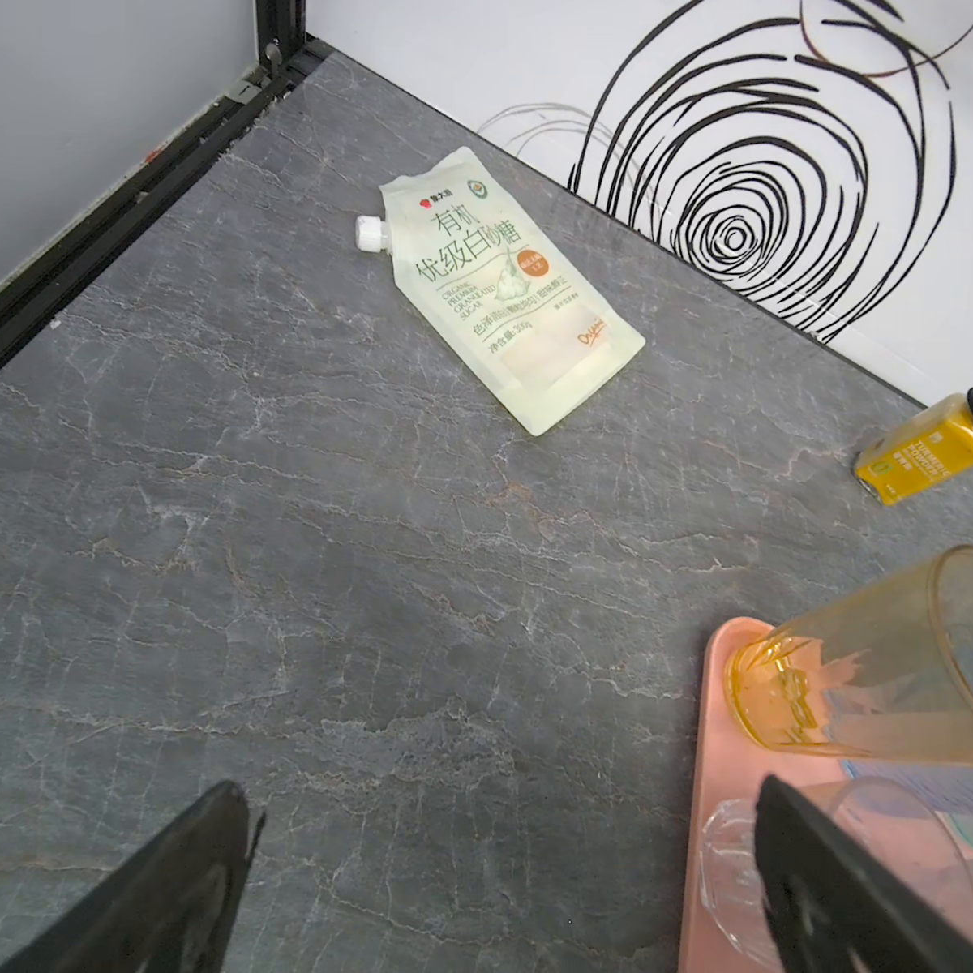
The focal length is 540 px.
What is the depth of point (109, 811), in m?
0.22
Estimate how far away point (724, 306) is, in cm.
49.5
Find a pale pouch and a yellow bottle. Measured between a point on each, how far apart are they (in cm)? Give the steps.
Pale pouch: pixel (485, 275), depth ≈ 38.7 cm
Yellow bottle: pixel (960, 430), depth ≈ 38.9 cm
Difference in the image plane ≈ 35.5 cm
Depth difference = 38.9 - 38.7 = 0.2 cm
Distance = sqrt(difference in the image plane^2 + depth difference^2) = sqrt(35.5^2 + 0.2^2) = 35.5 cm
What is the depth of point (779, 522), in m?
0.41
